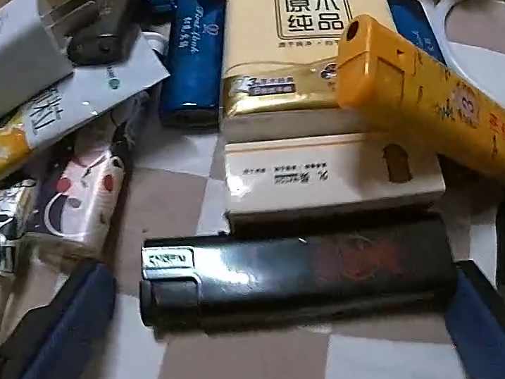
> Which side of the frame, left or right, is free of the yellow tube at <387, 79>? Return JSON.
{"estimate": "left"}
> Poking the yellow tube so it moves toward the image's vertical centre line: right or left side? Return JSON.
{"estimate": "right"}
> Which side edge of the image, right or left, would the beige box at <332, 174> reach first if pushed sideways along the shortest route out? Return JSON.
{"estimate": "right"}
